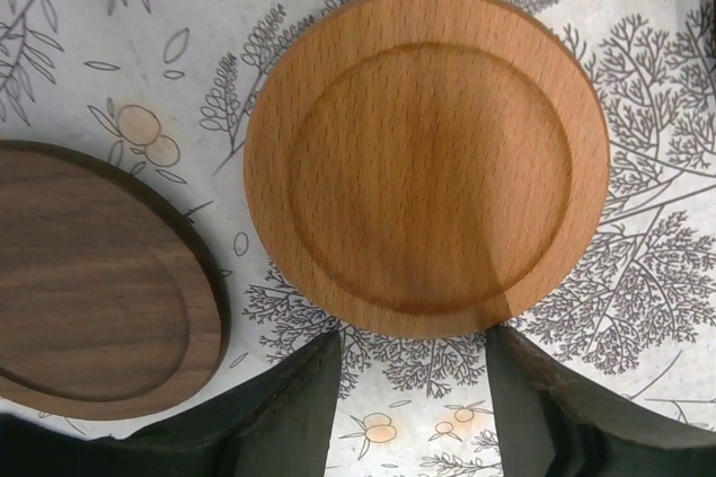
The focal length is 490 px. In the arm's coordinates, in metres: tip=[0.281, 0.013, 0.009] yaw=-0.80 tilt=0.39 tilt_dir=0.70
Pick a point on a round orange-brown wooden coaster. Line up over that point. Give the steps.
Round orange-brown wooden coaster: pixel (426, 146)
Going straight down, the gripper lands at: (413, 333)
Offset right in the picture ≈ 0.003 m
Offset up in the picture ≈ 0.061 m
Picture right, in the arm's axes = (cos(yaw), sin(yaw)) = (cos(-0.80), sin(-0.80)) = (0.697, -0.717)
Picture up, in the arm's axes = (-sin(yaw), cos(yaw)) = (0.717, 0.697)
Move = offset right × picture right + offset up × picture up = 0.003 × (0.697, -0.717) + 0.061 × (0.717, 0.697) = (0.046, 0.040) m
Goal = tip + move = (0.281, 0.013) + (0.046, 0.040) = (0.327, 0.053) m
Distance to move = √(0.046² + 0.040²) = 0.061 m
Lined up before the move (within 0.02 m)? 0.061 ≥ 0.02, so no
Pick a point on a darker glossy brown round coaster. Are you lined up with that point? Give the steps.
Darker glossy brown round coaster: pixel (85, 298)
Going straight down, the gripper lands at: (413, 333)
Offset right in the picture ≈ -0.091 m
Offset up in the picture ≈ 0.018 m
Picture right, in the arm's axes = (cos(yaw), sin(yaw)) = (cos(-0.80), sin(-0.80)) = (0.697, -0.717)
Picture up, in the arm's axes = (-sin(yaw), cos(yaw)) = (0.717, 0.697)
Move = offset right × picture right + offset up × picture up = -0.091 × (0.697, -0.717) + 0.018 × (0.717, 0.697) = (-0.051, 0.078) m
Goal = tip + move = (0.281, 0.013) + (-0.051, 0.078) = (0.230, 0.091) m
Distance to move = √((-0.051)² + 0.078²) = 0.093 m
Lined up (within 0.02 m)? 0.093 ≥ 0.02, so no
